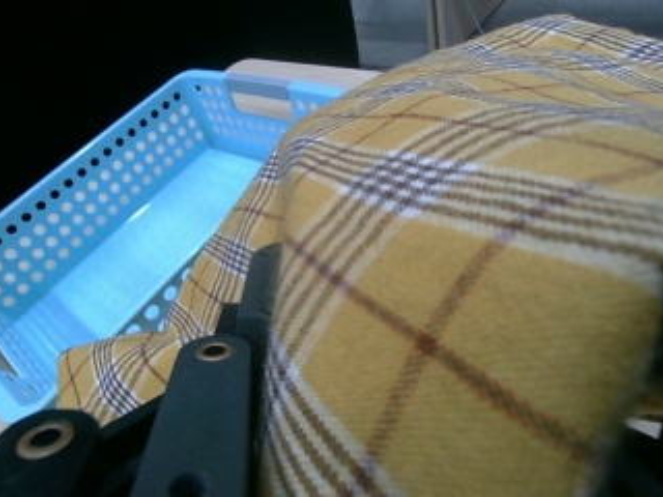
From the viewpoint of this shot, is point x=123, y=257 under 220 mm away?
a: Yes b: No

b

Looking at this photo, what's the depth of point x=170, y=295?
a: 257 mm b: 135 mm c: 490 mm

a

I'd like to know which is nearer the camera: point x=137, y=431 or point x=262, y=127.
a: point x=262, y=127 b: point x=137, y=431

b

